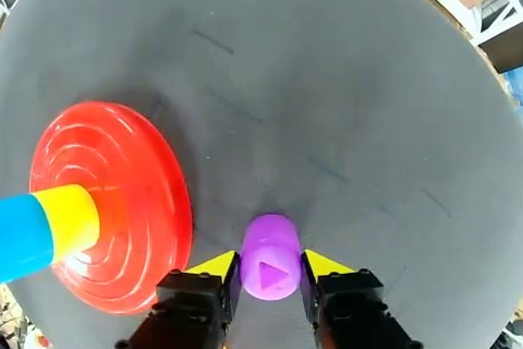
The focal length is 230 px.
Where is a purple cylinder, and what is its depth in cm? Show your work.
Location: (270, 253)
Edge pixels: (241, 257), (300, 257)
Apparent size = 300 - 241 = 59 px
Physical size ≈ 2.6 cm
Distance = focal length × physical size / apparent size = 230 × 2.6 / 59 = 10.1 cm
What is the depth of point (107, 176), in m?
0.122
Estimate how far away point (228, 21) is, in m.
0.144
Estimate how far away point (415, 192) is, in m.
0.155
